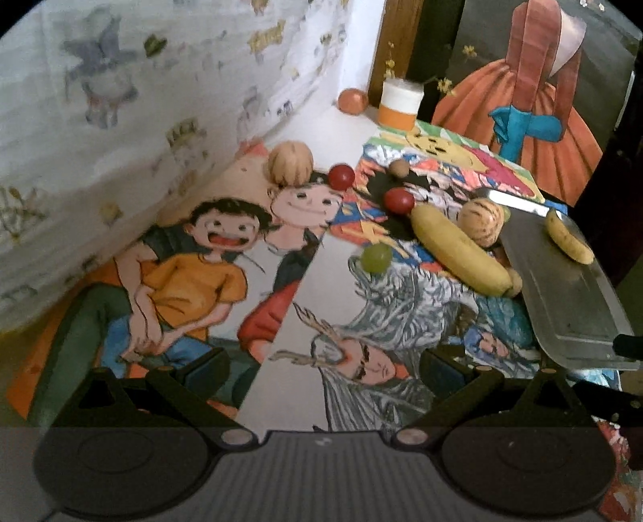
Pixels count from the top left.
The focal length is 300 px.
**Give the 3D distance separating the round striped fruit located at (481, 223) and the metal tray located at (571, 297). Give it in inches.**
6.2 inches

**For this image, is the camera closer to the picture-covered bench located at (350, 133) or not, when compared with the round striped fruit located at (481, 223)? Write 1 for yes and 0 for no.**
0

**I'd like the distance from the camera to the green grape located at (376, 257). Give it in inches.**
9.1 inches

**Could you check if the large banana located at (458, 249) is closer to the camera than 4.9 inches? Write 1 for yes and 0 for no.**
0

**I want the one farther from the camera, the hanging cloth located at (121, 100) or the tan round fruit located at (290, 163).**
the tan round fruit

